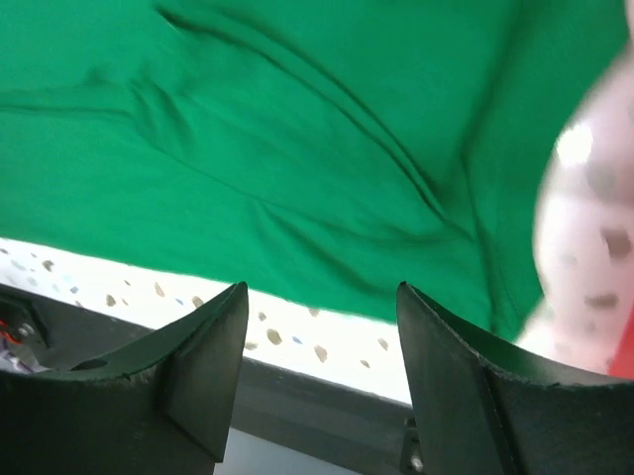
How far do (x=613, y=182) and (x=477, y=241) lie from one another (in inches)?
2.60

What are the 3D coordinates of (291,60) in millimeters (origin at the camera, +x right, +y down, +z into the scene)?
(-17, -92, 194)

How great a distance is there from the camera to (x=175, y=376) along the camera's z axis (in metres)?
0.074

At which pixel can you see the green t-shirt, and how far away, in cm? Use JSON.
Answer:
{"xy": [297, 129], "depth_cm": 21.3}

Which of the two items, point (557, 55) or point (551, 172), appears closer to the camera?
point (557, 55)

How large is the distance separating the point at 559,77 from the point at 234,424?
396 millimetres

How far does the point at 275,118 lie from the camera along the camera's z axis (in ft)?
0.701

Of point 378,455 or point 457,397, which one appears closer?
point 457,397

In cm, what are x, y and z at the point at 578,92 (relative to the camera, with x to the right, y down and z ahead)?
(10.7, -6.4, 16.2)

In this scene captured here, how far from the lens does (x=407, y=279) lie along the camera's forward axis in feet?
0.781

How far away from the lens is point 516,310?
0.224 meters

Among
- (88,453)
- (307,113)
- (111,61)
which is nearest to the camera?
(88,453)

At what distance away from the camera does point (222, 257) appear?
28.2 cm

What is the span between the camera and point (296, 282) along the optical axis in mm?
270

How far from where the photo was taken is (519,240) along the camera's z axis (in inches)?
8.02

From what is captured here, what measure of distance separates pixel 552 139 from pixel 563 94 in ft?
0.064

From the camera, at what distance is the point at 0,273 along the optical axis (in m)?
0.420

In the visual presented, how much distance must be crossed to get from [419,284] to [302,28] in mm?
154
